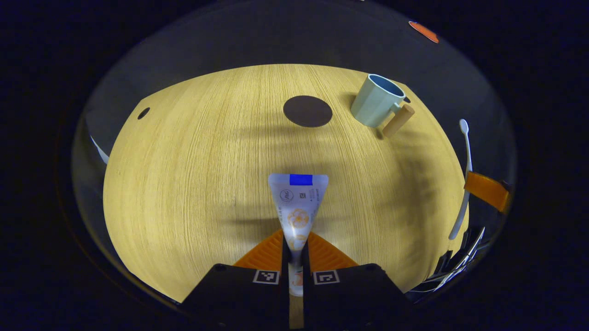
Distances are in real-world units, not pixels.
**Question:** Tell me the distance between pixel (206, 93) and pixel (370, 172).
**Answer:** 421 mm

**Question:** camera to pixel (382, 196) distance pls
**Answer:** 208 mm

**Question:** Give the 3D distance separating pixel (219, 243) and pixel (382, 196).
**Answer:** 267 mm

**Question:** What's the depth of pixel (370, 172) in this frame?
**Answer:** 224 mm

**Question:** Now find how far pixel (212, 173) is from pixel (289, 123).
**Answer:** 163 mm

